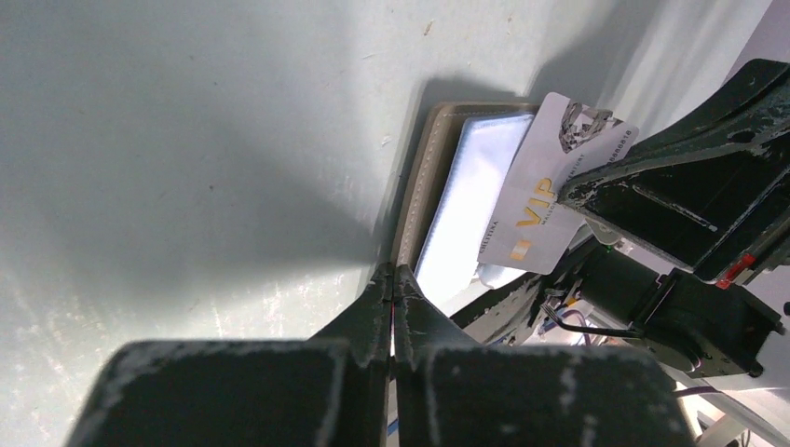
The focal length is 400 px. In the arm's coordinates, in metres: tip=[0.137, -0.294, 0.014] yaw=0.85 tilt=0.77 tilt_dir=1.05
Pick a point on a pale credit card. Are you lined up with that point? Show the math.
Pale credit card: pixel (577, 140)
Where the gripper would land if lowered straight down: (379, 263)
Offset right in the image: about 0.102 m
Offset up in the image: about 0.022 m
Image right, in the arm's axes = (cos(yaw), sin(yaw)) = (cos(0.85), sin(0.85)) = (0.660, 0.751)
Image up, in the arm's axes = (-sin(yaw), cos(yaw)) = (-0.751, 0.660)
Move = offset right * image right + offset up * image up = 0.102 * (0.660, 0.751) + 0.022 * (-0.751, 0.660) = (0.051, 0.091) m
Goal = tip + move = (0.137, -0.294) + (0.051, 0.091) = (0.188, -0.203) m
Length of the move = sqrt(0.051^2 + 0.091^2) = 0.104 m
Lined up (within 0.02 m)? 0.104 >= 0.02, so no
